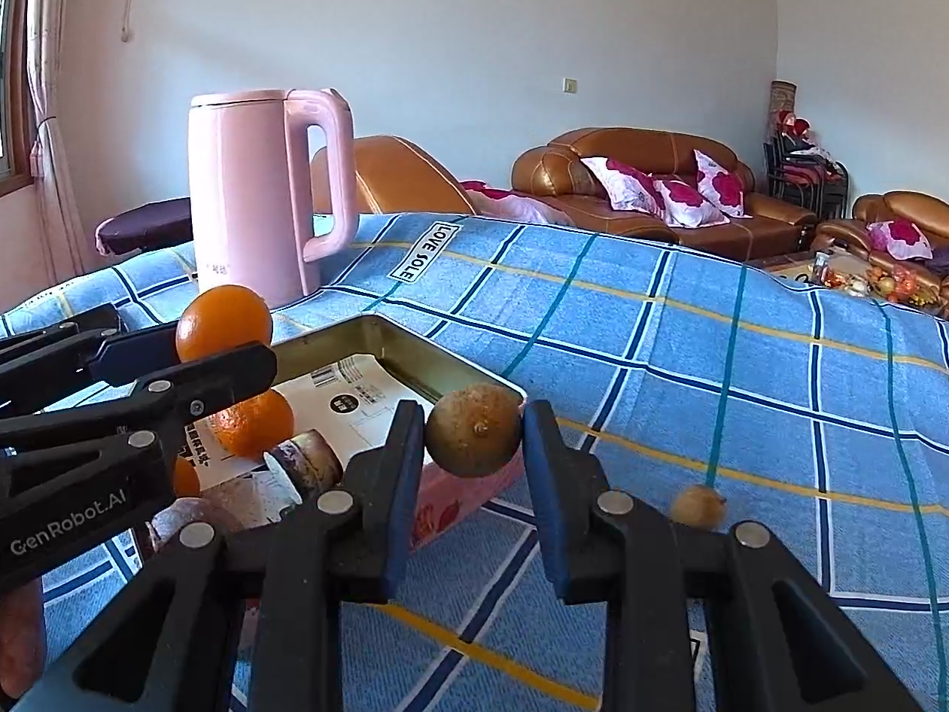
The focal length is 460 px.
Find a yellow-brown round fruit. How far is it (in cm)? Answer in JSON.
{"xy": [473, 426], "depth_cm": 11.2}
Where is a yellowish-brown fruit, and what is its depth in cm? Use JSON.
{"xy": [699, 507], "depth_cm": 18.3}
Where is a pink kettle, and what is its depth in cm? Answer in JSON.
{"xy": [247, 141], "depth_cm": 37.1}
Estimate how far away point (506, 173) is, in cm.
262.2
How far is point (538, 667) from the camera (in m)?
0.131
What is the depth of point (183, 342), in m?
0.143
